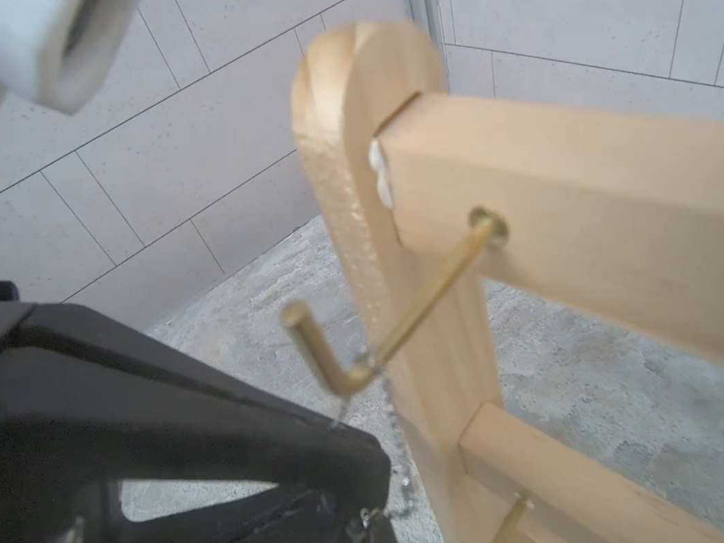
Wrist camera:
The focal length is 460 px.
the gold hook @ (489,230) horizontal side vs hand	Right.
